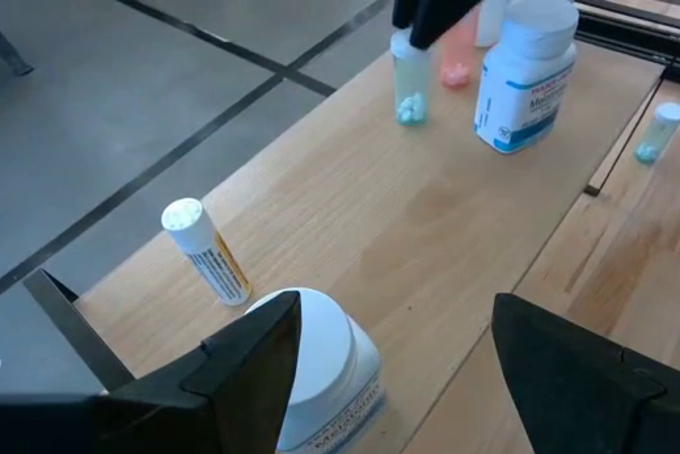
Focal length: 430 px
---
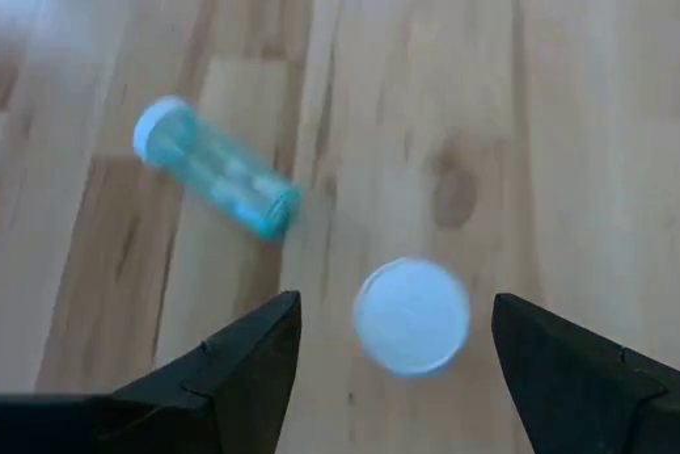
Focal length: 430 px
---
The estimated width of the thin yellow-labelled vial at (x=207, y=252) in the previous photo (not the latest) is 0.018 meters.
